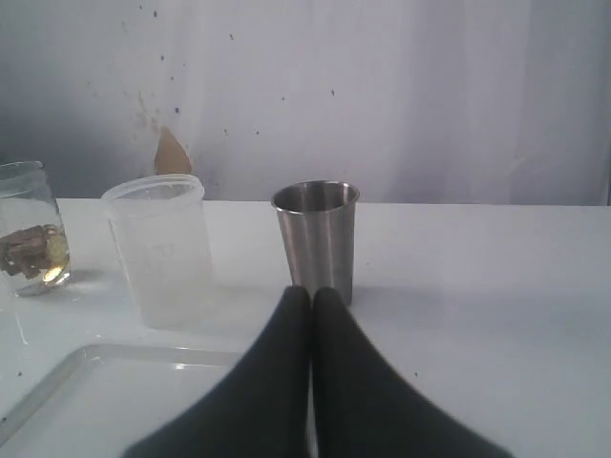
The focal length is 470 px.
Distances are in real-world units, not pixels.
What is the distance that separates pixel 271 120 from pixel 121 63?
0.330 metres

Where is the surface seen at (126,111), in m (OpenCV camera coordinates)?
(-0.361, -0.195, 0.958)

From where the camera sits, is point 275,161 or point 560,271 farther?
point 275,161

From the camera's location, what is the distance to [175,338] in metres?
0.485

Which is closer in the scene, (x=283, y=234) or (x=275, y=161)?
(x=283, y=234)

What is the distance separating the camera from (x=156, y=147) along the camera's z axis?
0.963m

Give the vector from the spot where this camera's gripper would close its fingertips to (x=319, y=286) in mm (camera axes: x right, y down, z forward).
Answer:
(13, 45, 347)

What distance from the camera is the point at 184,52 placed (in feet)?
2.833

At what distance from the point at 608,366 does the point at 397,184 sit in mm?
460

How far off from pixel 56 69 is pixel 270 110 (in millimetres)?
480

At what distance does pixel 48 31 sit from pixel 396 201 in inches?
29.98

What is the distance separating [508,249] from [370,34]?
379 mm

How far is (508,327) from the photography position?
44.6 cm

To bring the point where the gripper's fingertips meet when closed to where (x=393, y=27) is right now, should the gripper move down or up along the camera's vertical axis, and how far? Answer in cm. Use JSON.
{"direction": "up", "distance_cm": 30.5}

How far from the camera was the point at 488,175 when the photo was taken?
0.753 m

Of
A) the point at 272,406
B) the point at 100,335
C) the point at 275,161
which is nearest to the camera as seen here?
the point at 272,406

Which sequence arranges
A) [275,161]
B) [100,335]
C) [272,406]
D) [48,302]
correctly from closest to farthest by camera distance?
[272,406] < [100,335] < [48,302] < [275,161]

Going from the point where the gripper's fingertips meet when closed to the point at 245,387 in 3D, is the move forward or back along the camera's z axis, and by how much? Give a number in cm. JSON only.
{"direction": "back", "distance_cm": 4.6}

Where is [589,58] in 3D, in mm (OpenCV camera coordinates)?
(389, -203, 649)

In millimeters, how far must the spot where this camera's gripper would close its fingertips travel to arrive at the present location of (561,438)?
298

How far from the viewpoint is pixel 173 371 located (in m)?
0.435

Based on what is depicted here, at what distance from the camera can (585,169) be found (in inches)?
27.81

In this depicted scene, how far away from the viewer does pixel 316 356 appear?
0.096 m

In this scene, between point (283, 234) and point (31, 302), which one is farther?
point (31, 302)

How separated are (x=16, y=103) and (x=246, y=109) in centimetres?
55.9

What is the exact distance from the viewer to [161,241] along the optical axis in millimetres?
465

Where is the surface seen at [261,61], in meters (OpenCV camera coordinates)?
(-0.075, -0.251, 0.812)
